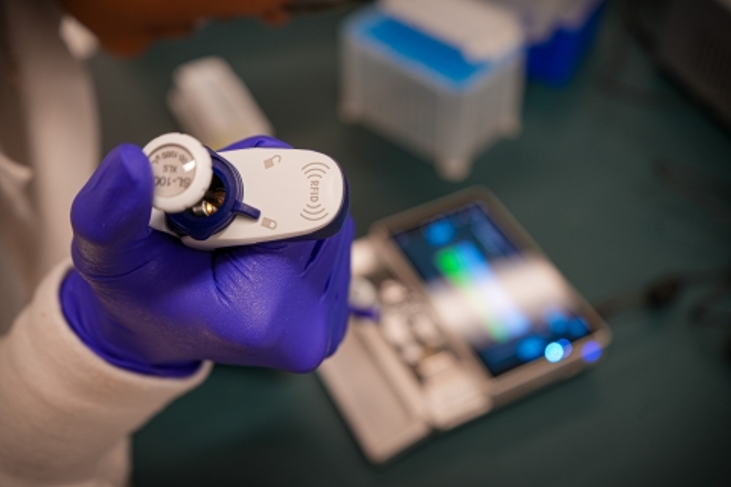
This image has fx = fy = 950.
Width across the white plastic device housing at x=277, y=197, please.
0.035 meters

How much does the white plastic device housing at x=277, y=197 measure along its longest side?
0.071 meters

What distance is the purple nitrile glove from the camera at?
0.356 meters

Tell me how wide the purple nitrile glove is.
0.105 meters

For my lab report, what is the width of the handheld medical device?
0.034 meters

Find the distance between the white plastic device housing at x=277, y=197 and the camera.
0.345 meters

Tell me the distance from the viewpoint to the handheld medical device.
0.344 meters

